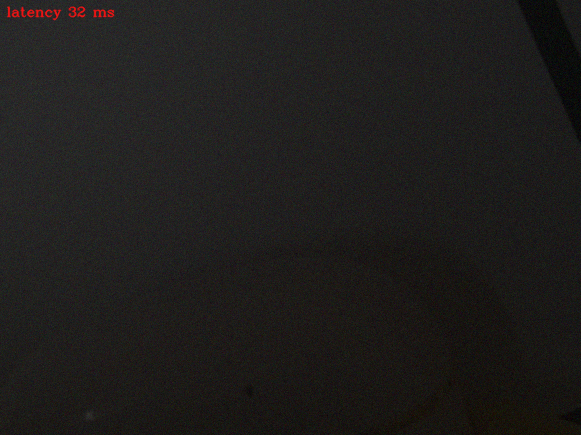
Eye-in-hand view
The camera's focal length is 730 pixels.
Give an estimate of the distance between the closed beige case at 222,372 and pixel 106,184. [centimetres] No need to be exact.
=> 3
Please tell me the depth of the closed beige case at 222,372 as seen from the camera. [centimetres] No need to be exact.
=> 7
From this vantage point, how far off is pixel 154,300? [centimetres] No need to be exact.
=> 8
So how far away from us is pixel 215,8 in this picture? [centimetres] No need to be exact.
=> 8
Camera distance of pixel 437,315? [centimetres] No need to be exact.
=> 10
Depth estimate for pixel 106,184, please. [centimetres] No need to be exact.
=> 9
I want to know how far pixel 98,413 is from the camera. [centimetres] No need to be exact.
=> 7
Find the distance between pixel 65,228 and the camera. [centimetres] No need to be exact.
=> 9
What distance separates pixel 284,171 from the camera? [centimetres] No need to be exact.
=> 9
